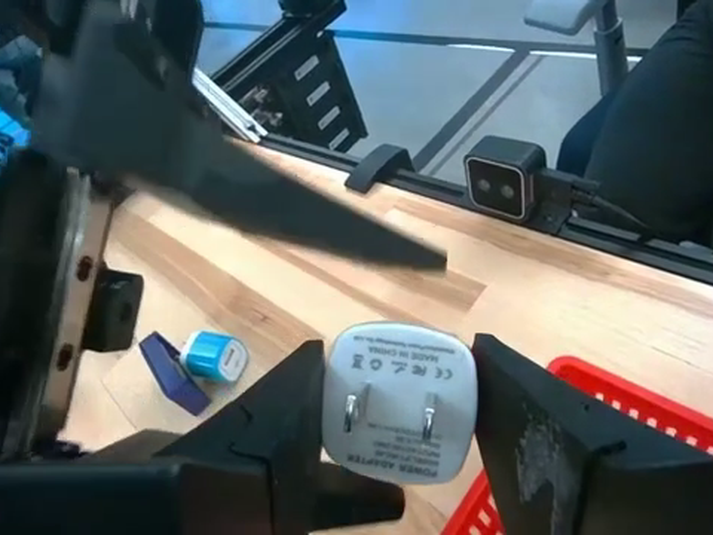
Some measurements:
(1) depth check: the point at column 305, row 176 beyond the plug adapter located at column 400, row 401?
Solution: Yep
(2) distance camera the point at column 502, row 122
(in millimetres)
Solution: 1779 mm
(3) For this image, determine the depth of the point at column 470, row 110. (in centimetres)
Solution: 189.1 cm
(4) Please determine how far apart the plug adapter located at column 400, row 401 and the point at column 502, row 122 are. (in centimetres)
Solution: 185.5 cm
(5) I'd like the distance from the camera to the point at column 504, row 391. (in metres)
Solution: 0.082 m
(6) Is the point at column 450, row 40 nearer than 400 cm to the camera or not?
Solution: Yep
